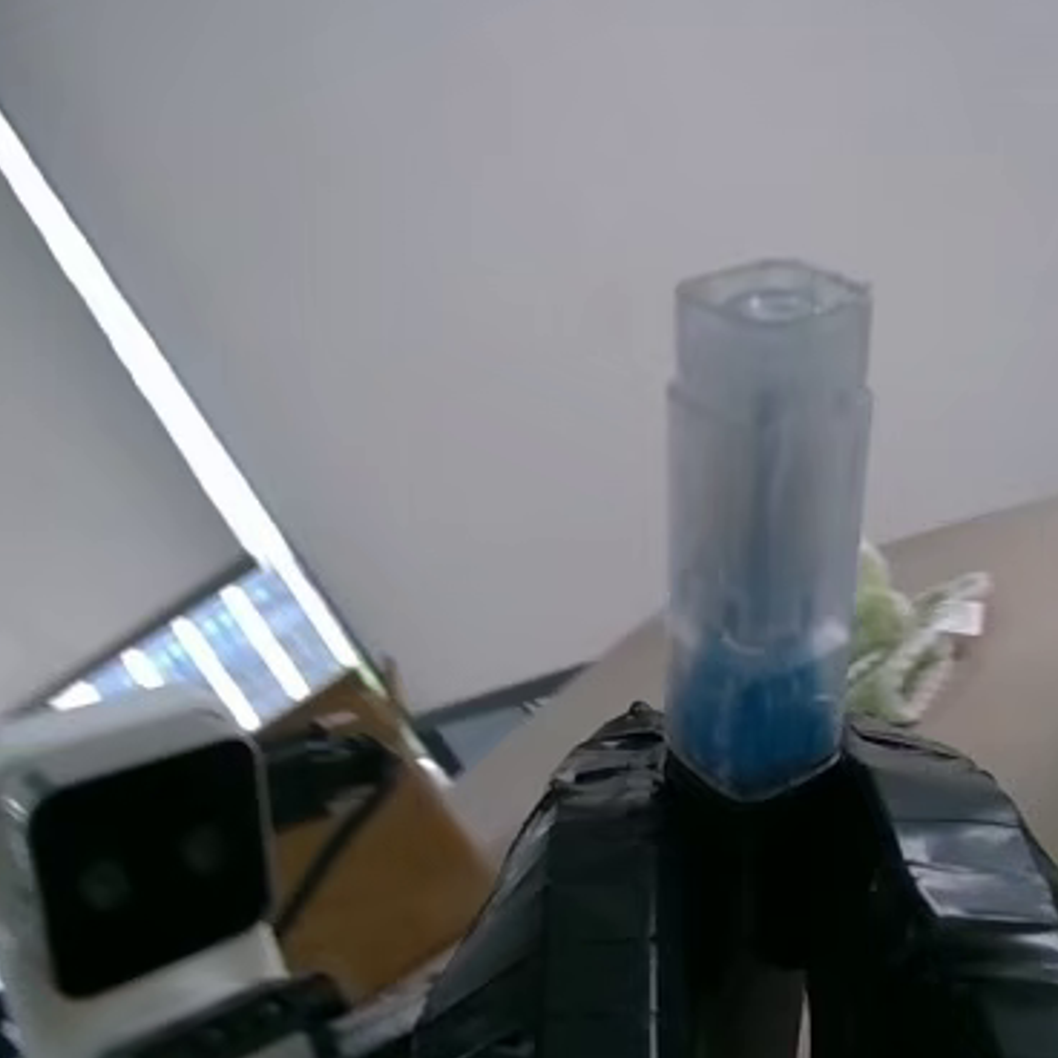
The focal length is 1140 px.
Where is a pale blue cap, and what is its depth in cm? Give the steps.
Location: (771, 516)
Opposite edges: (766, 798), (771, 263)
Size in the image = √((771 - 766)² + (798 - 263)²) = 535 px
True size ≈ 3.4 cm
Distance from the camera = focal length × true size / size in the image = 1140 × 3.4 / 535 = 7.2 cm
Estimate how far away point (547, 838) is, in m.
0.072
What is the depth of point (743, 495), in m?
0.069
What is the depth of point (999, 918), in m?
0.062
